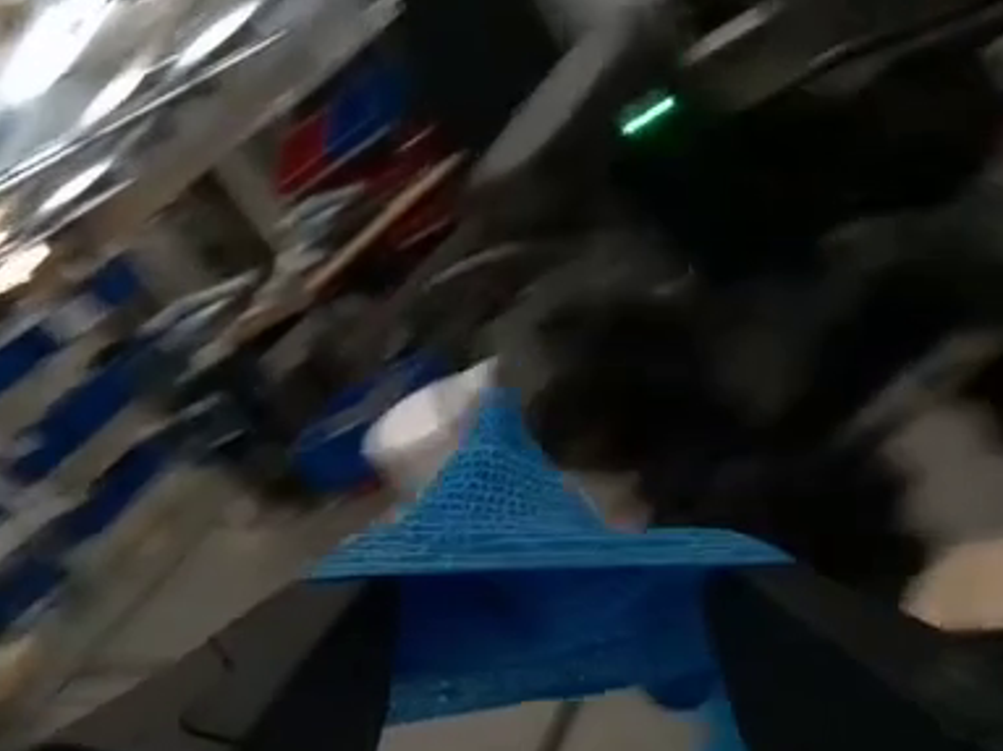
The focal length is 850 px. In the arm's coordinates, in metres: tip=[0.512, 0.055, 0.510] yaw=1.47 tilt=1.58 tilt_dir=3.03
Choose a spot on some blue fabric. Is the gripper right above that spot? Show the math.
Blue fabric: at (551, 603)
Going straight down, the gripper lands at: (581, 601)
Offset right in the picture: about -0.003 m
Offset up in the picture: about -0.004 m
Picture right, in the arm's axes = (cos(yaw), sin(yaw)) = (cos(1.47), sin(1.47)) = (0.101, 0.995)
Picture up, in the arm's axes = (-sin(yaw), cos(yaw)) = (-0.995, 0.101)
Move = offset right * picture right + offset up * picture up = -0.003 * (0.101, 0.995) + (-0.004) * (-0.995, 0.101) = (0.004, -0.003) m
Goal = tip + move = (0.512, 0.055) + (0.004, -0.003) = (0.516, 0.052) m
Length of the move = sqrt(0.004^2 + (-0.003)^2) = 0.005 m
Lined up (within 0.02 m)? 0.005 < 0.02, so yes
